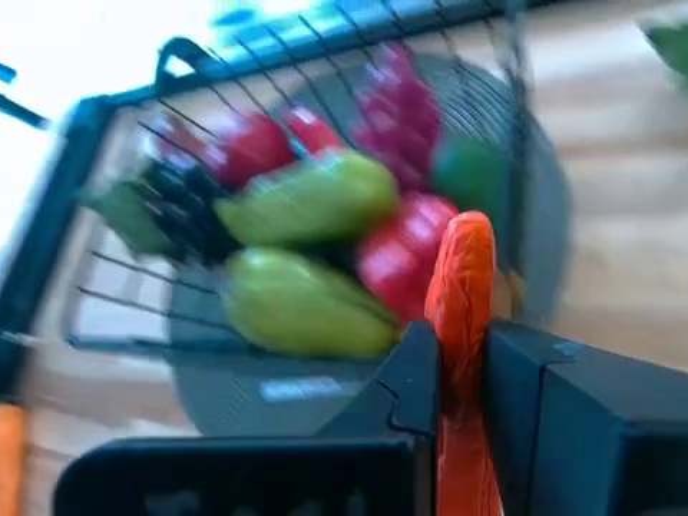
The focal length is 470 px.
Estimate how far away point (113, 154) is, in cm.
58.5
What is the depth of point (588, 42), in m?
0.347
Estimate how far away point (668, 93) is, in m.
0.309
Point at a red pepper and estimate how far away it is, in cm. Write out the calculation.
Position in the image: (396, 255)
Edges: (384, 303), (419, 194)
Size in pixels = √((419 − 384)² + (303 − 194)²) = 114 px
Actual size ≈ 6.2 cm
Depth = focal length × actual size / size in pixels = 470 × 6.2 / 114 = 25.6 cm
